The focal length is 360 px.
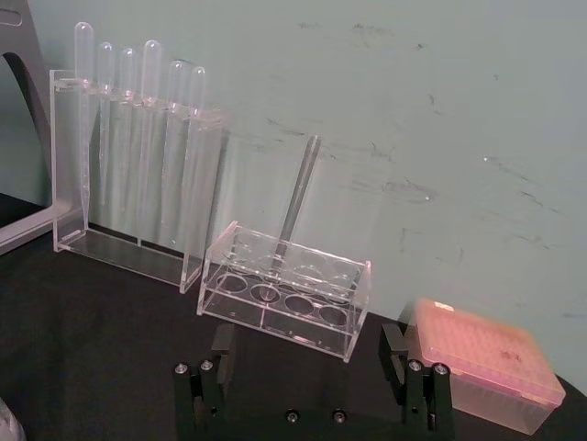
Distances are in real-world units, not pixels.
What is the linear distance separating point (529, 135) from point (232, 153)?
0.949 ft

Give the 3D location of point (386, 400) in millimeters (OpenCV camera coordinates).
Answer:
(84, 158, 316)

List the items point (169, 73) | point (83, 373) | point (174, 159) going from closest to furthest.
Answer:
1. point (83, 373)
2. point (169, 73)
3. point (174, 159)

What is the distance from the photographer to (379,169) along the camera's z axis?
1.199ft

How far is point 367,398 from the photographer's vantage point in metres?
0.313

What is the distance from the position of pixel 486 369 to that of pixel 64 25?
532mm

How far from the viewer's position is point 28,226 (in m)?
0.397

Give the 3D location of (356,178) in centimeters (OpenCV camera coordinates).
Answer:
(6.7, -4.3, 37.4)

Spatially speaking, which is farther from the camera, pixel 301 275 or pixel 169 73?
pixel 301 275

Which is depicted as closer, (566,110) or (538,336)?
(566,110)

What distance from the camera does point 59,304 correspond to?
1.060 feet

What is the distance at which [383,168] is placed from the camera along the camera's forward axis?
364 millimetres

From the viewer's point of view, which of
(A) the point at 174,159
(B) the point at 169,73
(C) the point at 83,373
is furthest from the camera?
(A) the point at 174,159

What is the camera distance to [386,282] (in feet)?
1.344

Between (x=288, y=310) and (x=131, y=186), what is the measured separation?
236 mm

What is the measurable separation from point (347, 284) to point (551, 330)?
228 mm

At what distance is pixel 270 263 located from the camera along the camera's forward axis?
1.348ft

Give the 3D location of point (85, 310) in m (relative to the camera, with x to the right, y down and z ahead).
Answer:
(-0.186, 0.081, 0.325)

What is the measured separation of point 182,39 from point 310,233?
9.45 inches

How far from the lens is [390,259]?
1.309 feet

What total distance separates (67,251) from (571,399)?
561 millimetres

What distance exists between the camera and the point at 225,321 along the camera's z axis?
1.156ft

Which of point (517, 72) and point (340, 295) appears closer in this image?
point (517, 72)
